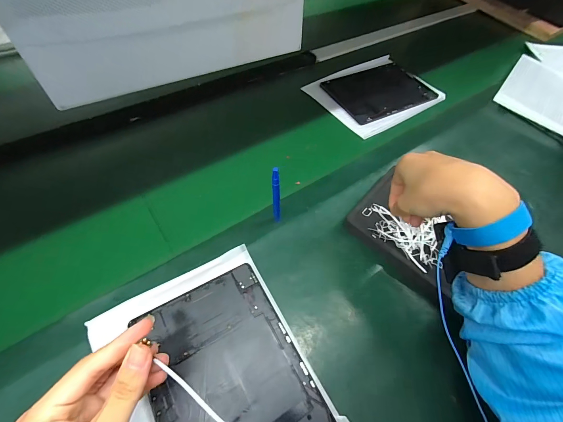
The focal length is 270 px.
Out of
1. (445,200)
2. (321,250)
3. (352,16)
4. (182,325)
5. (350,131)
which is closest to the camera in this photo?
(445,200)

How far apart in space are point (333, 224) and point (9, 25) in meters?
0.471

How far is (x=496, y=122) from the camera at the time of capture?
1.908 feet

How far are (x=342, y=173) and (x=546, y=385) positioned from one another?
13.67 inches

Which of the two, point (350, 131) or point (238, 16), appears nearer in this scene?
point (238, 16)

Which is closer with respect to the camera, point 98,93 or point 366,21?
point 98,93

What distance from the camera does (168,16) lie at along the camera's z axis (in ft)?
1.268

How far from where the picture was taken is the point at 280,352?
1.043 feet

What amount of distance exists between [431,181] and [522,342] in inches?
6.31

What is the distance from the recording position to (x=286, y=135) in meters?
0.537

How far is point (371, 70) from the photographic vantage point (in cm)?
65.9

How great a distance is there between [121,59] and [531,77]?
911mm

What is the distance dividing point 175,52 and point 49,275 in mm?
372

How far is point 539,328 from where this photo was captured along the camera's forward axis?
22.4 cm

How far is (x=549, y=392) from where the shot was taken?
0.241m

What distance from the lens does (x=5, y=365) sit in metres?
0.285

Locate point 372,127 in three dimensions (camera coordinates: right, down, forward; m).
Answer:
(0.181, -0.168, 0.549)

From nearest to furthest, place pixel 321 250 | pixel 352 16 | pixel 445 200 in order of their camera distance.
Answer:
pixel 445 200, pixel 321 250, pixel 352 16

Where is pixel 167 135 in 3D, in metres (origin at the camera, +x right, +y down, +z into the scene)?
(-0.226, -0.150, 0.545)

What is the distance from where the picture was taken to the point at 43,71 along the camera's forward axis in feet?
1.185

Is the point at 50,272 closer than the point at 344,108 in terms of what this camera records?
Yes

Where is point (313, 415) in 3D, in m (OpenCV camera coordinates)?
(0.033, 0.214, 0.288)

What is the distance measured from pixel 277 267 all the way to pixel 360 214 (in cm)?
15.0
